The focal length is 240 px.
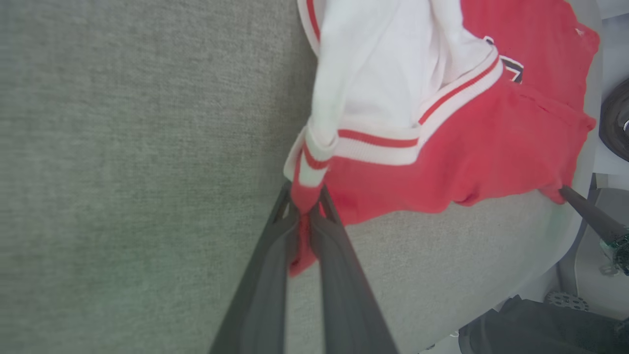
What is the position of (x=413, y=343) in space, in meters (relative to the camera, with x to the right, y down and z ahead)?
(0.084, 0.148, 0.199)

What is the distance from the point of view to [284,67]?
0.105 m

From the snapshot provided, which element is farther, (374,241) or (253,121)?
(374,241)

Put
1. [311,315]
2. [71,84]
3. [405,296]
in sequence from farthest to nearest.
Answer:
[405,296]
[311,315]
[71,84]

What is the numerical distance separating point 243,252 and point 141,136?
63 millimetres

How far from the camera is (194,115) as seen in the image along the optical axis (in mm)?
91

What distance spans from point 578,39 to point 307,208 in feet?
1.209

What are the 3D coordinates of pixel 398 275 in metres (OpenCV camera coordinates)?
(0.056, 0.071, 0.161)

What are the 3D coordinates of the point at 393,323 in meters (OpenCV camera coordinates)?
(0.058, 0.114, 0.174)

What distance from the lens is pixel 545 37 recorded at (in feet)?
0.705

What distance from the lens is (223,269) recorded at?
10.6cm

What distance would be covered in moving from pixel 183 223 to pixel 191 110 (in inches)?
1.75

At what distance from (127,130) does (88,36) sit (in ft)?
0.104

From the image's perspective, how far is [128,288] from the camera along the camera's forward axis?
89 mm

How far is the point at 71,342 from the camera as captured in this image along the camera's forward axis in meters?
0.083

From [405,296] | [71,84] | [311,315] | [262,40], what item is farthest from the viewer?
[405,296]

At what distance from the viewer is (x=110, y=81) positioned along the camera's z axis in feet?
0.254

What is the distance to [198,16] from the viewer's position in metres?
0.087

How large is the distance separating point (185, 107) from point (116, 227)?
5.0cm

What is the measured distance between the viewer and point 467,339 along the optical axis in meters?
0.728

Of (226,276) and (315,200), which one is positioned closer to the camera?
(315,200)

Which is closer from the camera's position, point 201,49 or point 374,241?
point 201,49

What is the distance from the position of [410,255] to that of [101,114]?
177 mm
